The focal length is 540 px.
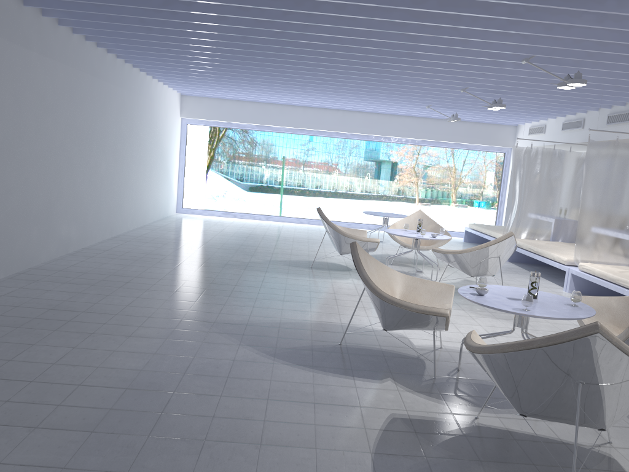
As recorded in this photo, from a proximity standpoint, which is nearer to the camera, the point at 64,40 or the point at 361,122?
the point at 64,40

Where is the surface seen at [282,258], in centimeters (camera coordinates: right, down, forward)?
(-43, 30, 727)

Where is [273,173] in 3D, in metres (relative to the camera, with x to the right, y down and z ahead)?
(-0.99, -1.53, 13.20)

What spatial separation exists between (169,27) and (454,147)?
7.68 meters

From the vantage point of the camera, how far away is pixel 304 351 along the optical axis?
3.73 m

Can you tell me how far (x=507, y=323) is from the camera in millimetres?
4942

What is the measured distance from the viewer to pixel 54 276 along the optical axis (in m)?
5.17

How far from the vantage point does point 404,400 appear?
3066 millimetres

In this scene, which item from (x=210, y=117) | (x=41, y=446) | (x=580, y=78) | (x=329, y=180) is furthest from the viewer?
(x=329, y=180)

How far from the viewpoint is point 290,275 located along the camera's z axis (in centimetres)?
623

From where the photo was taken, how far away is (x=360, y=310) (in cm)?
494

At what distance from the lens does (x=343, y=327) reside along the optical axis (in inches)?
171

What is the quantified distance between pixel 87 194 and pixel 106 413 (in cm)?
473

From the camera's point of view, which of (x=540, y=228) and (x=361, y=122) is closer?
(x=540, y=228)

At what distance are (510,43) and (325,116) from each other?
6.50m

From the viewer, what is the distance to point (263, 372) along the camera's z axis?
3282 millimetres

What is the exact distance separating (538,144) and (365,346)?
7.83 metres

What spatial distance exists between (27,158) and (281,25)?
2722 mm

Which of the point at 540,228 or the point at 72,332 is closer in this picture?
the point at 72,332

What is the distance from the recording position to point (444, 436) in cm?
269

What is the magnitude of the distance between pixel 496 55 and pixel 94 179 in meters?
4.97

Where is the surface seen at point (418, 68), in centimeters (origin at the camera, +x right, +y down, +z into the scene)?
(122, -197, 641)

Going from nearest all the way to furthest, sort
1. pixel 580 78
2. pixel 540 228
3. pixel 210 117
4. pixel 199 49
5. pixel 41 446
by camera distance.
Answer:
1. pixel 41 446
2. pixel 580 78
3. pixel 199 49
4. pixel 540 228
5. pixel 210 117
